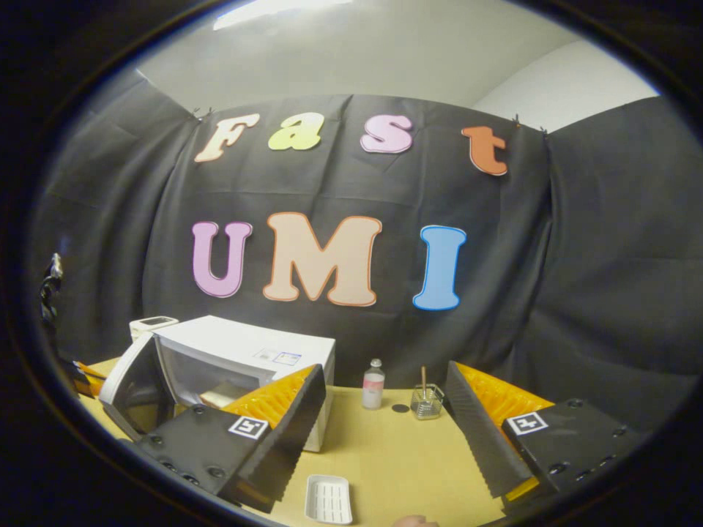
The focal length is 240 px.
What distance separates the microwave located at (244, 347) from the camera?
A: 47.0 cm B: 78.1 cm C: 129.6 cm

A

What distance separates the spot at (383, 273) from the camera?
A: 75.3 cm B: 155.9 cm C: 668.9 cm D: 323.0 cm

A

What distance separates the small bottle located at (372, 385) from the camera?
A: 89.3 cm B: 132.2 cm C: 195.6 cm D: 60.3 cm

D

